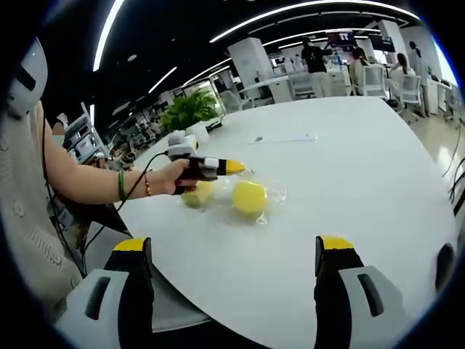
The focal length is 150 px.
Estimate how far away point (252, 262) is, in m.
0.244
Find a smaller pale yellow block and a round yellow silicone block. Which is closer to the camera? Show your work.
Smaller pale yellow block: at (194, 199), depth ≈ 44.0 cm
Round yellow silicone block: at (249, 194), depth ≈ 32.8 cm
Compare the depths: 32.8 < 44.0
Closer: round yellow silicone block
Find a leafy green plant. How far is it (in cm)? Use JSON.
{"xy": [194, 108], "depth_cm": 82.3}
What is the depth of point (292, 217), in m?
0.289
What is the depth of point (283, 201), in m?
0.333
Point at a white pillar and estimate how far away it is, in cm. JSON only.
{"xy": [249, 56], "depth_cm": 397.9}
